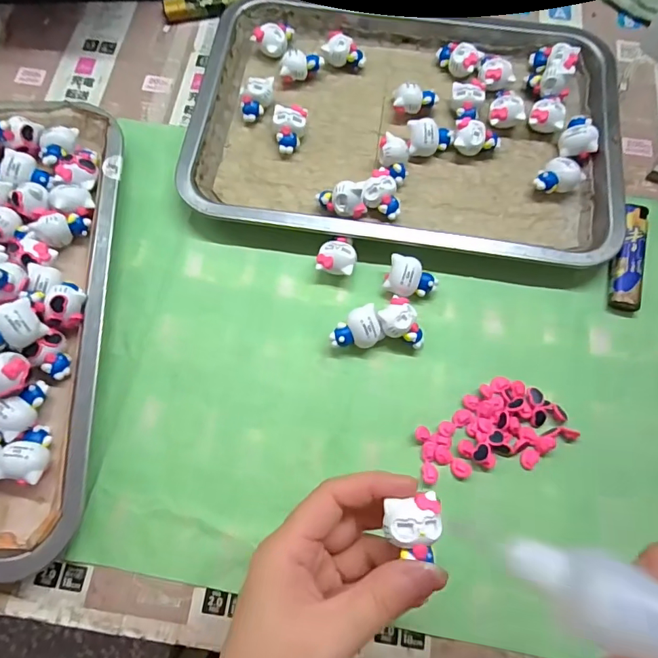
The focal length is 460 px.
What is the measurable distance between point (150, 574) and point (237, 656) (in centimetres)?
10.8

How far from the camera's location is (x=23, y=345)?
0.26 metres

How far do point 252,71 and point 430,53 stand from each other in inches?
5.82

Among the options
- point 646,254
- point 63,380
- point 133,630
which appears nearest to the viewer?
point 133,630

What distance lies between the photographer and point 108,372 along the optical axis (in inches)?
11.56

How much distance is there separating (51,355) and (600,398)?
0.35 m

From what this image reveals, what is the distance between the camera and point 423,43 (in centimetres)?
38.0

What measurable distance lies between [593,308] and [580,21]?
0.27 metres

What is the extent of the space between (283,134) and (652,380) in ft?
0.99

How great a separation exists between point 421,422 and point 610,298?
158 mm

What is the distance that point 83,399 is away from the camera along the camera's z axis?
0.877ft

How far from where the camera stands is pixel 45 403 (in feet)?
0.92

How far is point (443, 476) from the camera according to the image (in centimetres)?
27.5

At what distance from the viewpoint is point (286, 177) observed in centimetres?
34.0

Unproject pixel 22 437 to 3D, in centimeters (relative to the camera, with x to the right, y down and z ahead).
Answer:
(-18.0, 6.4, 26.7)

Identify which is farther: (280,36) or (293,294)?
(280,36)

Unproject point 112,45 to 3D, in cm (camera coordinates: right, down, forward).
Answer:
(-18.1, -23.6, 38.1)

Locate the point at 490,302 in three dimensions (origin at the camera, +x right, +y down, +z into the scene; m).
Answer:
(0.110, -0.018, 0.313)

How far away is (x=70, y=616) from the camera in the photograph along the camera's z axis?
0.25 m

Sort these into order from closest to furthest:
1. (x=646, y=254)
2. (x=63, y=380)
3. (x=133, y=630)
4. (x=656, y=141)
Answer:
(x=133, y=630) → (x=63, y=380) → (x=646, y=254) → (x=656, y=141)

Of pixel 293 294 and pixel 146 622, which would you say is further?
pixel 293 294

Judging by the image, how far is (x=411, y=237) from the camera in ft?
1.05

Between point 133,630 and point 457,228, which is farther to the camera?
point 457,228
